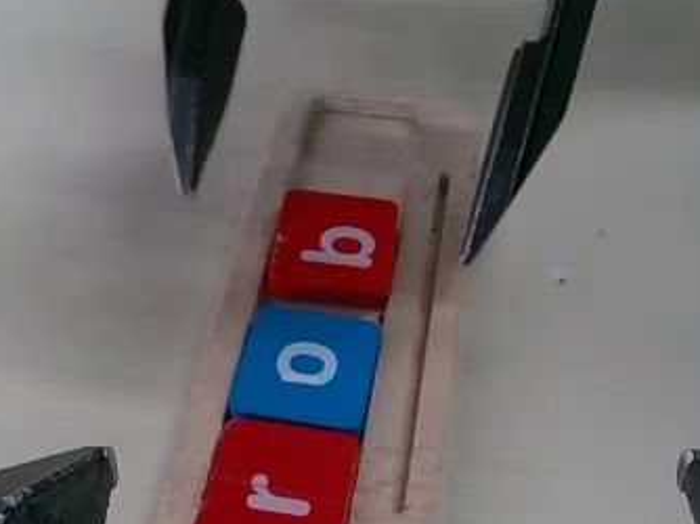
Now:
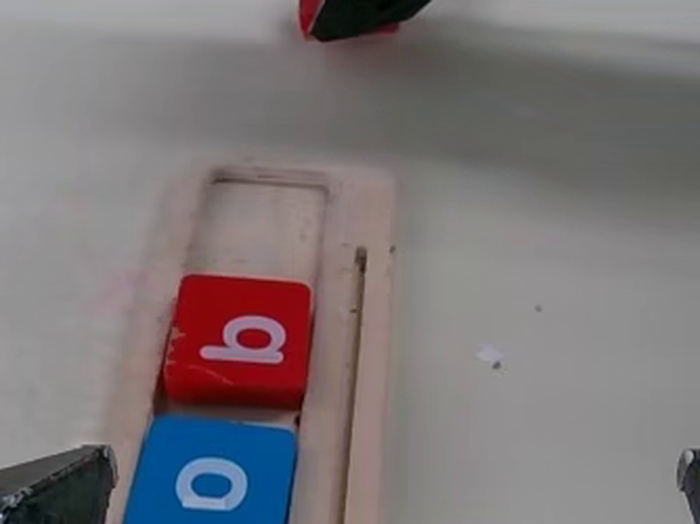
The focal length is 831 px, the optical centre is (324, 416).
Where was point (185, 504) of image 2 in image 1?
[284, 378]
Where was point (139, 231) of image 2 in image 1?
[248, 152]
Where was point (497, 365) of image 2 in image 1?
[563, 282]
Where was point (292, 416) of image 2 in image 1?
[377, 312]
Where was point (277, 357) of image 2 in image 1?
[367, 262]
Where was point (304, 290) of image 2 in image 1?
[393, 207]
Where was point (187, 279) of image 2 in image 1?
[290, 194]
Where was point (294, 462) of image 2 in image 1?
[378, 349]
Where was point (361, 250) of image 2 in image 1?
[444, 176]
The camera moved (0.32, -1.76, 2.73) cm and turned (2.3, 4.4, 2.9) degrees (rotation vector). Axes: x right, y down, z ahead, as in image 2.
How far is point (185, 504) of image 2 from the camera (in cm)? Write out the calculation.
Match in image 1: (284, 378)
Lens distortion: small
With the camera's turn undone = (284, 378) rotated by (-2.3, -4.4, -2.9) degrees = (219, 415)
Disparity in y = 415 - 504 = -89 px
Pixels from centre = 415 - 416 = -1 px
Depth = (focal length × move down - pixels from centre × move ahead) / disparity = (831 × (-1.76) - (-1) × 2.73) / (-89) = (-1462.56 - (-2.73)) / (-89) = -1459.83 / (-89) = 16.4 cm
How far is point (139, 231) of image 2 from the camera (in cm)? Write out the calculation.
Match in image 1: (248, 152)
Lens distortion: small
With the camera's turn undone = (248, 152) rotated by (-2.3, -4.4, -2.9) degrees = (172, 191)
Disparity in y = 191 - 231 = -40 px
Pixels from centre = 191 - 416 = -225 px
Depth = (focal length × move down - pixels from centre × move ahead) / disparity = (831 × (-1.76) - (-225) × 2.73) / (-40) = (-1462.56 - (-614.25)) / (-40) = -848.31 / (-40) = 21.2 cm
